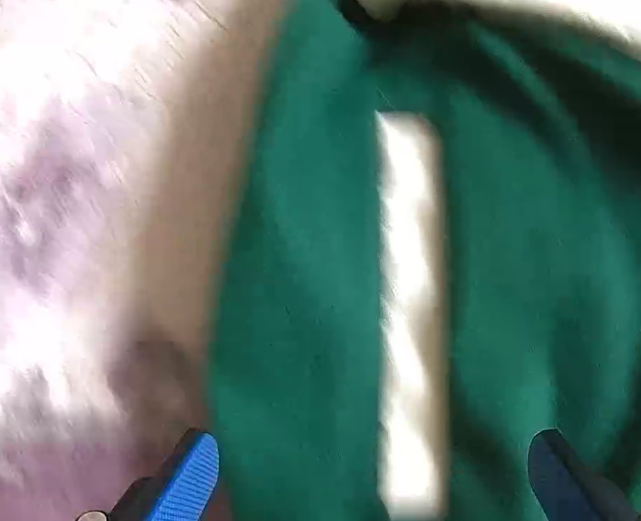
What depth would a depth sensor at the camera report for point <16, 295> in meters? Approx. 0.204 m
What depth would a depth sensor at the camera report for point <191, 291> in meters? Approx. 0.186 m
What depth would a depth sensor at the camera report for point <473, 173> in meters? Approx. 0.162 m
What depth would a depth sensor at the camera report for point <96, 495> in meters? Approx. 0.172 m
